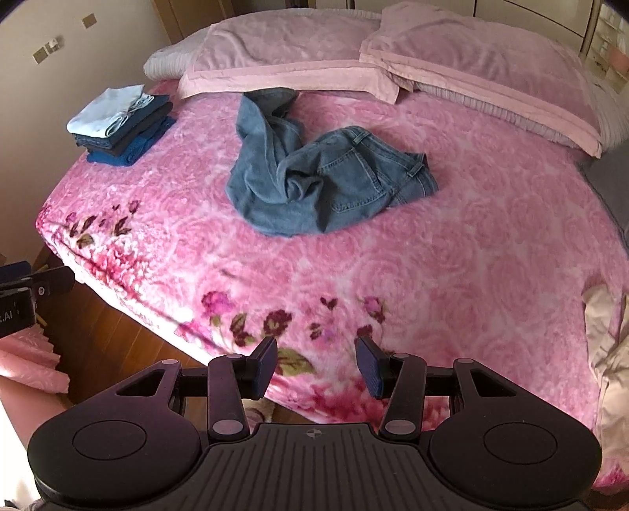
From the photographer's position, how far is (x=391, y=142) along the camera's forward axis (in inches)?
25.47

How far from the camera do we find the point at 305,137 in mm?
681

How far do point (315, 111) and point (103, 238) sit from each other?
650mm

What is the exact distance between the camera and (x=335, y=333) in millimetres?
449

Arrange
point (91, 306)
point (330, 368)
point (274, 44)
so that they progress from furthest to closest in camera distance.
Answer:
point (91, 306) → point (274, 44) → point (330, 368)

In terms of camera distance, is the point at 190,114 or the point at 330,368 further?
the point at 190,114

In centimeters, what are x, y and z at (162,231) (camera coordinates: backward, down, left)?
(-58.2, -9.0, 33.8)

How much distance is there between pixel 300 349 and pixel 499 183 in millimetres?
566

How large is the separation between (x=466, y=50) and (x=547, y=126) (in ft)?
1.036

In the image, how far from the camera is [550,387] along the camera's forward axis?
358 mm

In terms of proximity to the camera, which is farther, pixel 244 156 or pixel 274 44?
pixel 274 44

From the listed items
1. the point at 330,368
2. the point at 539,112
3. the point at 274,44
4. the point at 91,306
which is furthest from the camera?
the point at 91,306

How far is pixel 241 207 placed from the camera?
55.7 cm

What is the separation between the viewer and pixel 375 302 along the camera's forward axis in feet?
1.542

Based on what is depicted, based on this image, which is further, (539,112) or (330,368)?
(539,112)

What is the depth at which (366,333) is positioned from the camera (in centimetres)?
44.6

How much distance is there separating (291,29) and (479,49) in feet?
1.934

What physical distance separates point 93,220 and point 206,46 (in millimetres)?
704

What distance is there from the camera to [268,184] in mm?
553

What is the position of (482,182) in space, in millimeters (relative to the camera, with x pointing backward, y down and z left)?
(-572, -205, -377)

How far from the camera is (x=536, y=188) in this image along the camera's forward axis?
0.552 metres

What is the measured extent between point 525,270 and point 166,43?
250.4 cm

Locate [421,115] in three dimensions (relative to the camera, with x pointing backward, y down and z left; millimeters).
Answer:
(-683, -425, -285)
